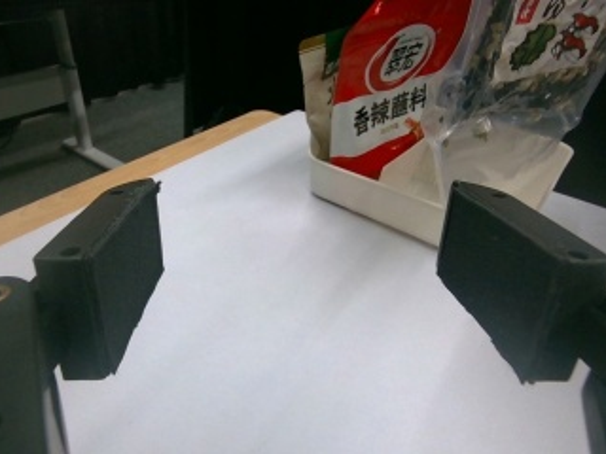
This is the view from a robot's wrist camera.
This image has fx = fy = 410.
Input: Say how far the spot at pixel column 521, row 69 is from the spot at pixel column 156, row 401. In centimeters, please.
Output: around 31 centimeters
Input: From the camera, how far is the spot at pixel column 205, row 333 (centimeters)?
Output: around 30 centimeters
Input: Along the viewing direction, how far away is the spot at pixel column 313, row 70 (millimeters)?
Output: around 392 millimeters
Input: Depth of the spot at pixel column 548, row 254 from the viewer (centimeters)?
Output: around 8 centimeters
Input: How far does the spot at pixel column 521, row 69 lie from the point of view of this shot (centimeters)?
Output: around 27 centimeters
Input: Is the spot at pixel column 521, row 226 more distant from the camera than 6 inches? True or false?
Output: false
